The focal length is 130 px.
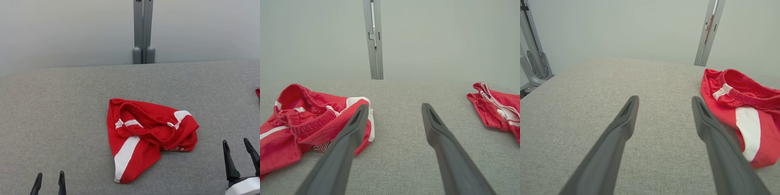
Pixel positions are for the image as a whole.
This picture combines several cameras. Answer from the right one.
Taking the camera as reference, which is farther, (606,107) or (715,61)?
(715,61)

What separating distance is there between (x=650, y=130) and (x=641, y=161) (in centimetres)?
5.5

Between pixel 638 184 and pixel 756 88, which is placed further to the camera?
pixel 756 88

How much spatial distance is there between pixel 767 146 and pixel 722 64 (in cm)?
72.8

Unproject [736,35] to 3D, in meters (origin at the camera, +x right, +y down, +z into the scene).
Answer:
(0.487, -0.350, 0.678)

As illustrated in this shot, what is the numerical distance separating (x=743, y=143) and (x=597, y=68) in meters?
0.420

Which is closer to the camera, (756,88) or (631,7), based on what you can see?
(756,88)

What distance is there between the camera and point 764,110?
0.776 ft

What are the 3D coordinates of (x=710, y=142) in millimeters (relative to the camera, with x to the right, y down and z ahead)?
(33, 25, 70)

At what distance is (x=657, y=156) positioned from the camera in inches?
7.97

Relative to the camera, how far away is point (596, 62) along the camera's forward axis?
1.569 feet

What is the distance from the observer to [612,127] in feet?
0.256

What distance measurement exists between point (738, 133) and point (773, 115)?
0.304ft

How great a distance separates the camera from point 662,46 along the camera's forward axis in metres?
0.775

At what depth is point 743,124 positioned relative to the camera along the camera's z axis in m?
0.203

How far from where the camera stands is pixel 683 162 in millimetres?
196

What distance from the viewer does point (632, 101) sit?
0.325 feet
